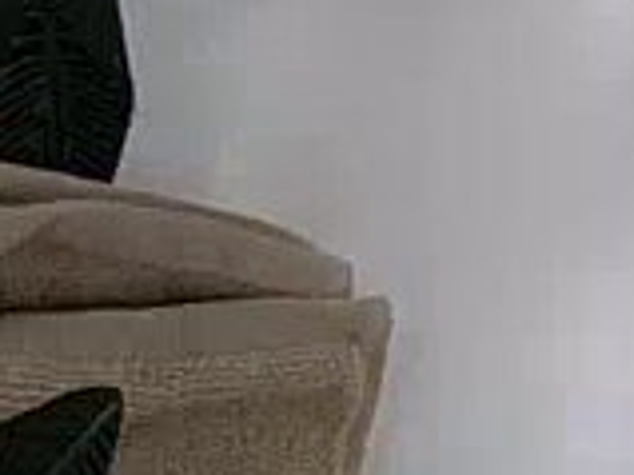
Operator: Which is further into the scene, the point at [328, 281] or the point at [285, 193]?
Options: the point at [328, 281] | the point at [285, 193]
Robot: the point at [285, 193]
Operator: how about the point at [45, 317], is it farther than 20 inches from the camera
Options: Yes | No
Robot: No
Operator: Say the depth of the point at [313, 109].
Options: 30.4 inches | 15.2 inches | 61.0 inches
Robot: 15.2 inches
Operator: Say the depth of the point at [313, 233].
Options: 14.0 inches | 9.1 inches
Robot: 14.0 inches
Operator: Give me the range from the camera to the point at [360, 217].
Options: 14.5 inches | 6.7 inches
Robot: 14.5 inches
